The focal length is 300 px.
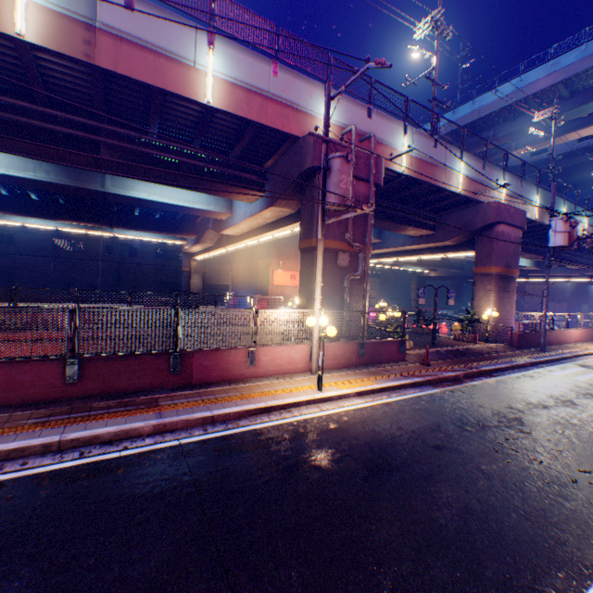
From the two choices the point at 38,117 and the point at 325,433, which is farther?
the point at 38,117

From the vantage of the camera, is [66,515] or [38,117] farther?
[38,117]

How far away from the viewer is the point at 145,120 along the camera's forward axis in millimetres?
11938

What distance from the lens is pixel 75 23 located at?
8594 mm

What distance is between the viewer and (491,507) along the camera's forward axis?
450 centimetres

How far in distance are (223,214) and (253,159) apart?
6090 millimetres

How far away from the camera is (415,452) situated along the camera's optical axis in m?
5.95

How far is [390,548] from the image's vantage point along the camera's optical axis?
12.0 ft

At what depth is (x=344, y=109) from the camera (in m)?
13.5

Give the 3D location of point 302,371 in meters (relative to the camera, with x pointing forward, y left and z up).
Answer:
(10.42, -0.21, -2.62)

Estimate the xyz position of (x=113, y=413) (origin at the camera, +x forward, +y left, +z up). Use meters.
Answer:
(6.53, 4.03, -2.58)

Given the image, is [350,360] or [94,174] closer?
[350,360]

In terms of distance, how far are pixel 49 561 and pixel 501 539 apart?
216 inches

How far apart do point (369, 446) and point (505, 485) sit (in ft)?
7.62

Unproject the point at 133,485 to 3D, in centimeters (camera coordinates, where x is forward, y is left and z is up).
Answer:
(458, 251, -291)

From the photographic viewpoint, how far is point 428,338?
19.5 metres

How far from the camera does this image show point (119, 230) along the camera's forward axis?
102 feet

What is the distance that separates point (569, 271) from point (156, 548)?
53.8 m

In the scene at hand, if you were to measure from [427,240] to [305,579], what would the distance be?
23.4 metres

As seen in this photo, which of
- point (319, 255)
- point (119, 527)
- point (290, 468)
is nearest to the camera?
point (119, 527)

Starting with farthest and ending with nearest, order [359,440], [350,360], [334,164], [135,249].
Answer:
[135,249]
[350,360]
[334,164]
[359,440]

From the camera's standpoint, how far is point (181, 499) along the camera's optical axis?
4320 millimetres

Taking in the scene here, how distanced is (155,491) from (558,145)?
59.1 m
